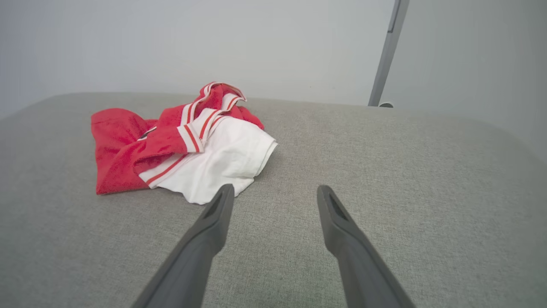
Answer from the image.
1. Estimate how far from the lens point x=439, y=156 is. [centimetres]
27.8 centimetres
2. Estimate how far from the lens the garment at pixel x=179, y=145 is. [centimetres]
23.0 centimetres
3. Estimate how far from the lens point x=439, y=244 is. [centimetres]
19.0 centimetres
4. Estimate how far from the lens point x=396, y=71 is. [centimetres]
54.1 centimetres
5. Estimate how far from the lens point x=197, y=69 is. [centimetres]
61.1 centimetres
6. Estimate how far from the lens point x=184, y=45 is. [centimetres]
57.3 centimetres
